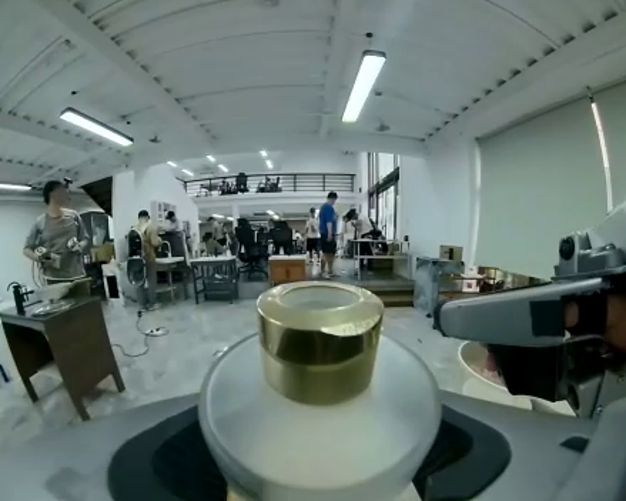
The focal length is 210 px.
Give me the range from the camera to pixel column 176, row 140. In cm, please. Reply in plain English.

Pixel column 176, row 140 sits 312.4 centimeters from the camera.

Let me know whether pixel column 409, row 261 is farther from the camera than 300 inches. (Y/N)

N

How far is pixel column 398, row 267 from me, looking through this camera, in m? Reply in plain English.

Pixel column 398, row 267 has a depth from the camera of 4.527 meters.

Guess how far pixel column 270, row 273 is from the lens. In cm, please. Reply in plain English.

The z-distance from the camera to pixel column 270, row 273 is 333.4 centimeters.

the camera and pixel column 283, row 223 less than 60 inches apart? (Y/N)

N

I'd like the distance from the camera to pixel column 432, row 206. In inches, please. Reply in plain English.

Measured from the camera, pixel column 432, row 206 is 136.2 inches away.

